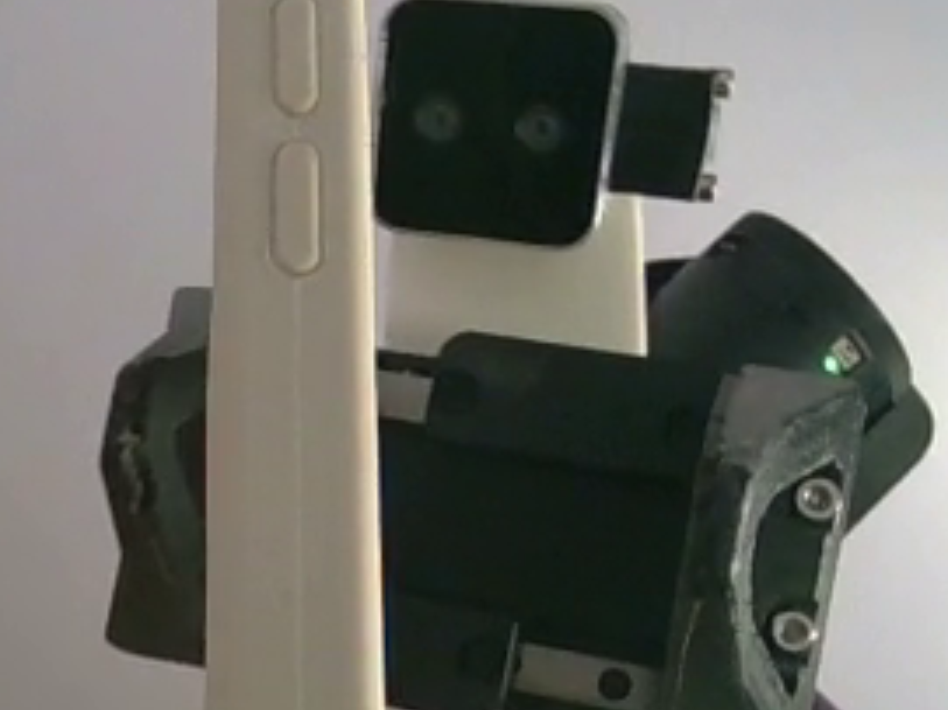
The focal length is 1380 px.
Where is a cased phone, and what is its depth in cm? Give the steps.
Pixel: (295, 445)
Opposite edges: (208, 519), (376, 519)
Size in the image = 376 − 208 = 168 px
Actual size ≈ 1.2 cm
Distance from the camera = focal length × actual size / size in the image = 1380 × 1.2 / 168 = 9.9 cm
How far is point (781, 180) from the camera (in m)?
0.747
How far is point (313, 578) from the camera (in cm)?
9.2
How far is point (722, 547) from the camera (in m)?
0.164
